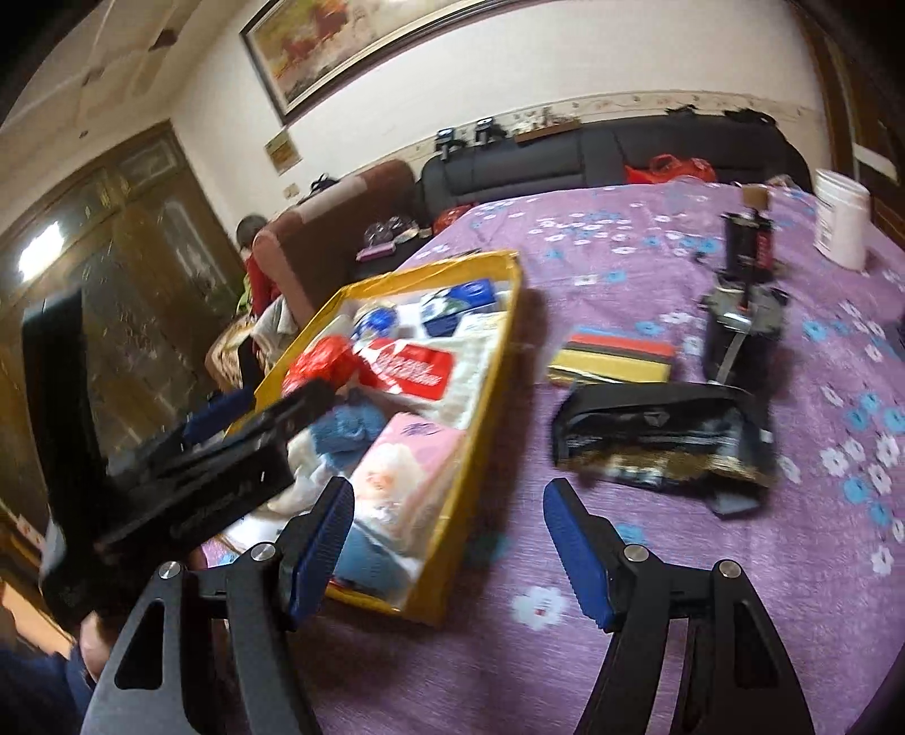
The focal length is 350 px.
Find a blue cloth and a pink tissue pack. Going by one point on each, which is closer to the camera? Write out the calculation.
Blue cloth: at (344, 432), depth ≈ 21.7 cm
Pink tissue pack: at (403, 478), depth ≈ 18.4 cm
Comparison: 18.4 < 21.7
Closer to the camera: pink tissue pack
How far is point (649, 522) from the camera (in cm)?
14.2
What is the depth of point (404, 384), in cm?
23.9
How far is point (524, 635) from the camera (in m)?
0.126
